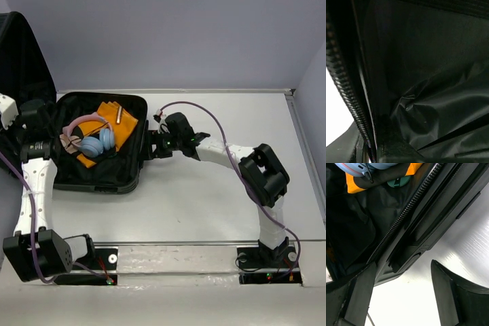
Prompt: distance from the spot at pixel x=425, y=48 to the spot at pixel x=470, y=135 (inches)? Number only.
Response: 6.0

Prompt: Find the depth of the spot at pixel x=470, y=135. (in inches) Number only.
Response: 12.1

Prompt: Has the spot at pixel x=461, y=83 got more than 20 in of space between it and the camera? Write 1 for yes and 0 for no.
Response: 0

